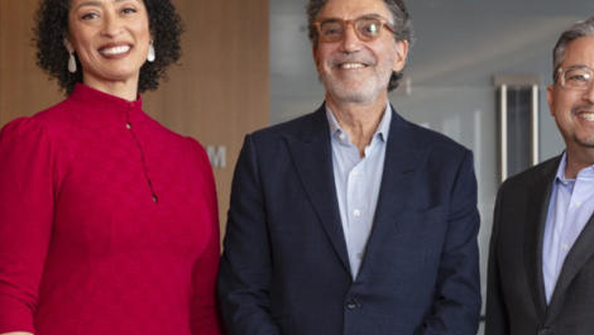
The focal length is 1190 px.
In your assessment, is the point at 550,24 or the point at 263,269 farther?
the point at 550,24

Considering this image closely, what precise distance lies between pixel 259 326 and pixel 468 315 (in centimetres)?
48

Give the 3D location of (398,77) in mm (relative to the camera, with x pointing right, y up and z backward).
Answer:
(259, 228, -3036)

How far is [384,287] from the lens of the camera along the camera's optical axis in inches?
105

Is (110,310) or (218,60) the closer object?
(110,310)

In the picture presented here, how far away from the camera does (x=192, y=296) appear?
2.79m

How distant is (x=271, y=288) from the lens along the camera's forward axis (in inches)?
109

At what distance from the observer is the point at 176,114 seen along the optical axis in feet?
26.6

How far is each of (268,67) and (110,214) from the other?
223 inches

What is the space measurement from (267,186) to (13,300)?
664mm

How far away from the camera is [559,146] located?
30.0ft

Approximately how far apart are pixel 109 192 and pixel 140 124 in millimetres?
221

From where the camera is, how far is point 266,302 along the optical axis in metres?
2.77

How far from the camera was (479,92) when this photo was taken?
9121mm

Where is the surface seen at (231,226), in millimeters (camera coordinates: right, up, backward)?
(-154, -141, -2821)

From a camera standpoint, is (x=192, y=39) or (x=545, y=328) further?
(x=192, y=39)

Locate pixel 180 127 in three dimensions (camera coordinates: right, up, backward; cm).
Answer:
(-79, 27, -809)

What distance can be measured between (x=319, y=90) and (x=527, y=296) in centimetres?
639

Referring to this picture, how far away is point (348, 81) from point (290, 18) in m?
6.39

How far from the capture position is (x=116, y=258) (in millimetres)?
2565

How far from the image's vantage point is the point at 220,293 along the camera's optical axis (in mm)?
2774
